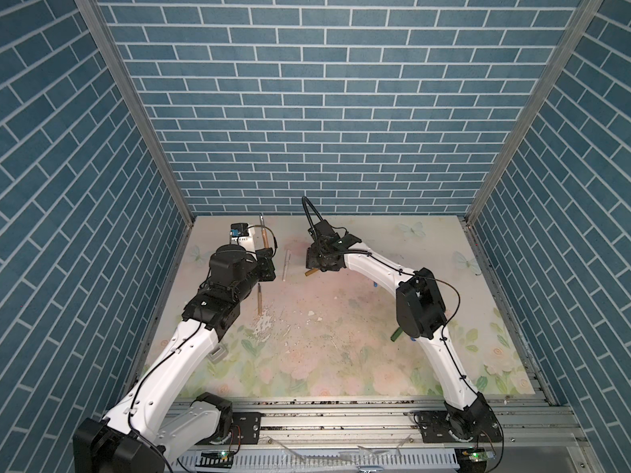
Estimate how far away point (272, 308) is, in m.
0.97
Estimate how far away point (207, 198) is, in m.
1.20
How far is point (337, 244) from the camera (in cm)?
76.0
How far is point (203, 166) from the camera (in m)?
1.08
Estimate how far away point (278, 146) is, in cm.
101.2
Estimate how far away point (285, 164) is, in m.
1.07
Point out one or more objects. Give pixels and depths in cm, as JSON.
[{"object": "green pen cap", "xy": [395, 335], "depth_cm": 91.1}]
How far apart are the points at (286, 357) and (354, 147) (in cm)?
71.7
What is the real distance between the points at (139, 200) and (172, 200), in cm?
22.1
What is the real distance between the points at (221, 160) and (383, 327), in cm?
80.1
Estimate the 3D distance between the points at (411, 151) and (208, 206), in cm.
82.5
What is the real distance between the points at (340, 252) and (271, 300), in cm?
37.5
